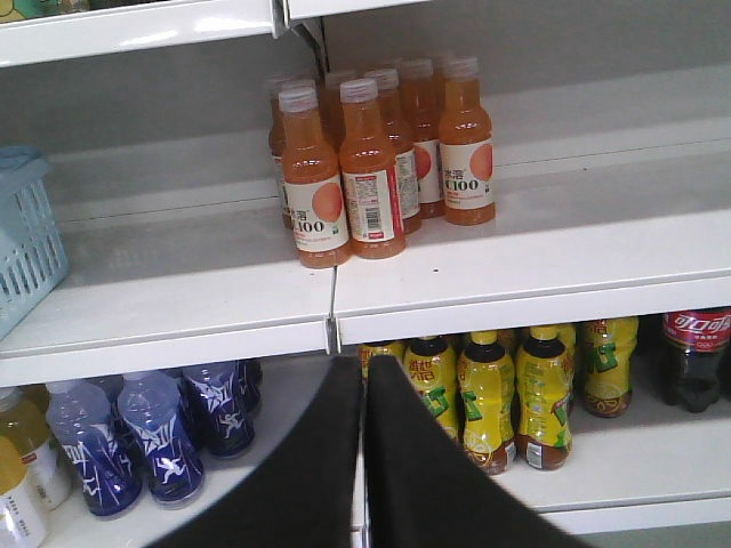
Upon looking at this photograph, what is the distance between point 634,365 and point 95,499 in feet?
2.553

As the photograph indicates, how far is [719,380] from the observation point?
0.763 metres

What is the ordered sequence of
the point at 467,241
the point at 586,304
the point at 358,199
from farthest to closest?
1. the point at 467,241
2. the point at 358,199
3. the point at 586,304

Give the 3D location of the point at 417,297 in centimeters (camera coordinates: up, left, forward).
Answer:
(-4.2, -5.4, 57.0)

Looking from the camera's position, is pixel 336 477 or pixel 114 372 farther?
pixel 114 372

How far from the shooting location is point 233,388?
79.7 cm

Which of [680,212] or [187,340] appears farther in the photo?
[680,212]

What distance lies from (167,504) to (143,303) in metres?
0.289

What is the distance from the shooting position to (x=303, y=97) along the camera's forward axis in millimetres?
591

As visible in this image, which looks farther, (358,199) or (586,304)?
(358,199)

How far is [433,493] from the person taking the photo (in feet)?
0.228

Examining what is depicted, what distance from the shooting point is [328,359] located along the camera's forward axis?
1.001m

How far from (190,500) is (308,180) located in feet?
1.508

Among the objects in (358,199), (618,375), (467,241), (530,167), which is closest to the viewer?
(358,199)

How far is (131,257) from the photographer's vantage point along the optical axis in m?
0.760

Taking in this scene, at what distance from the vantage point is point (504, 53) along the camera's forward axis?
78.3 cm

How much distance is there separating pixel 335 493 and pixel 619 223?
2.201ft

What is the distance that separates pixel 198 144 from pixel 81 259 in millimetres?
228

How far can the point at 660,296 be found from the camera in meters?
0.542

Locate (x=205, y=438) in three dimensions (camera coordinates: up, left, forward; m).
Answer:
(-0.258, 0.223, 0.801)

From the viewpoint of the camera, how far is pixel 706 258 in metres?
0.566

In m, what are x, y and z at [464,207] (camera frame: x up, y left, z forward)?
(0.061, -0.125, 0.707)

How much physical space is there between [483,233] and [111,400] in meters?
0.510
